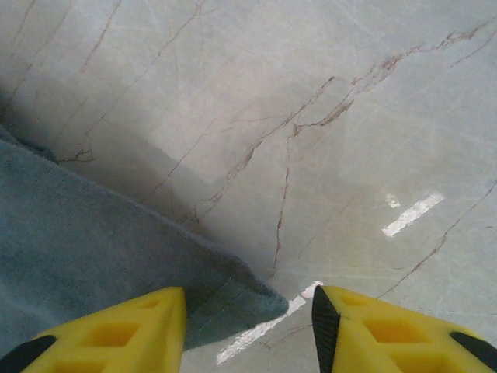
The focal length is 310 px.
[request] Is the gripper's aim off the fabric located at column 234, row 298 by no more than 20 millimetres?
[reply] yes
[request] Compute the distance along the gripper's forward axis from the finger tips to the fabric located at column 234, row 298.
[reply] ~0.007 metres
